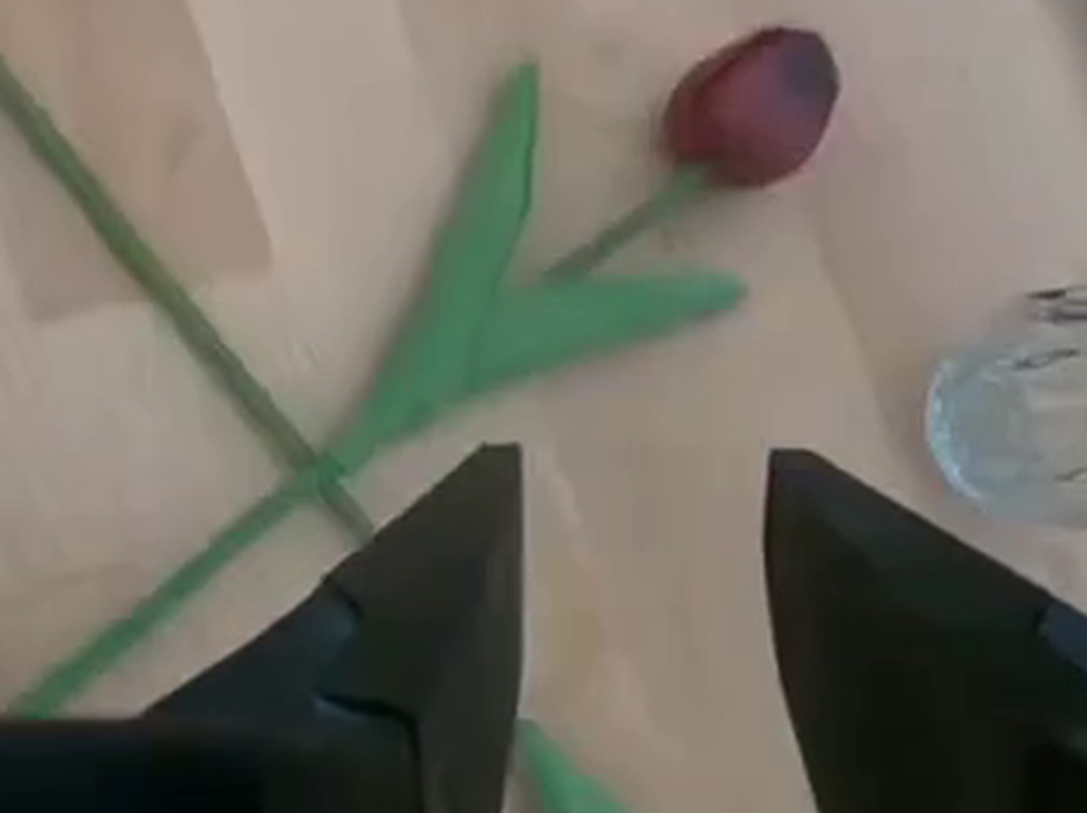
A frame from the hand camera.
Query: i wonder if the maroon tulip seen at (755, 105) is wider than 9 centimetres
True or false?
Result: False.
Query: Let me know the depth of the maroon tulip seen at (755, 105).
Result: About 26 centimetres from the camera.
